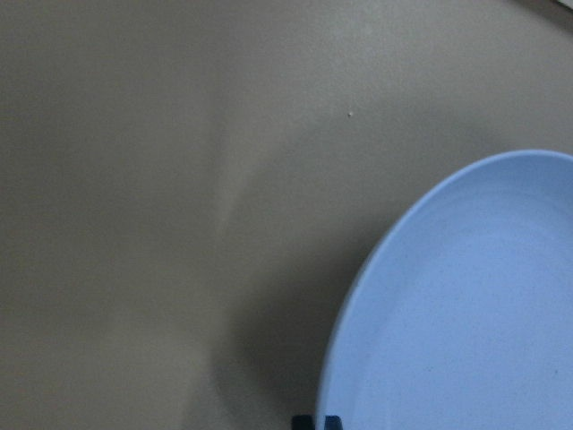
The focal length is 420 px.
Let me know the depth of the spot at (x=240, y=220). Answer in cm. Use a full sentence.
The camera sees the spot at (x=240, y=220) at a depth of 18.8 centimetres.
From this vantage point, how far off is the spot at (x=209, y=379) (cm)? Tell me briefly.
The depth at the spot at (x=209, y=379) is 18.3 centimetres.
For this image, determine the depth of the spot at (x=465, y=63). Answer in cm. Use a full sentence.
Looking through the camera, the spot at (x=465, y=63) is about 23.0 centimetres away.
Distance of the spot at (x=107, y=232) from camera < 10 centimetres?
No.
